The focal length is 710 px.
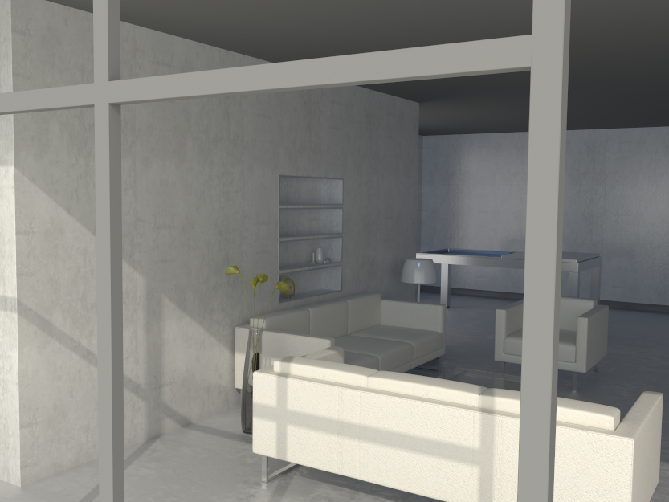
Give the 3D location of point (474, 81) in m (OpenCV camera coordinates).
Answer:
(1.18, -1.43, 6.01)

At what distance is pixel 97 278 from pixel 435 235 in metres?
9.85

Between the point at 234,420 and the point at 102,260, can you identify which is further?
the point at 234,420

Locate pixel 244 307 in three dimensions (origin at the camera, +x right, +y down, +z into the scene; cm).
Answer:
(-65, 41, 515)

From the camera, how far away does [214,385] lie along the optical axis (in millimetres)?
4914

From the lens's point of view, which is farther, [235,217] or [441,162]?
[441,162]

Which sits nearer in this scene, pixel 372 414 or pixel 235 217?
pixel 372 414

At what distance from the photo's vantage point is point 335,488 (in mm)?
3702

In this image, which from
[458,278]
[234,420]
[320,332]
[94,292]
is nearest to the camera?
[94,292]

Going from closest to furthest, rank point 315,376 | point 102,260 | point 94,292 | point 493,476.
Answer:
point 102,260, point 493,476, point 315,376, point 94,292

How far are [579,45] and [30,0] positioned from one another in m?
3.24

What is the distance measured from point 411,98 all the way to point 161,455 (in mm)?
4360

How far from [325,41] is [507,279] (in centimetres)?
695

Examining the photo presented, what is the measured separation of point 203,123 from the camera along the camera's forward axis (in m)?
4.70

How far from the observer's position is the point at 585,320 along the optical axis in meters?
5.56

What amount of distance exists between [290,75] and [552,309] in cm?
65

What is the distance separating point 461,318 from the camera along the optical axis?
9.00 meters

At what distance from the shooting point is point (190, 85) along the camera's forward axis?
1497 mm

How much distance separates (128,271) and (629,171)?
769 centimetres

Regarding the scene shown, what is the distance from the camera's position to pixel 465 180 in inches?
432

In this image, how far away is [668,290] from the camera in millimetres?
9533

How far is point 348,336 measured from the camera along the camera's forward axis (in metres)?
5.84

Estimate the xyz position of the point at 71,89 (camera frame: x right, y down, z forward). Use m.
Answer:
(-0.63, -0.38, 1.70)
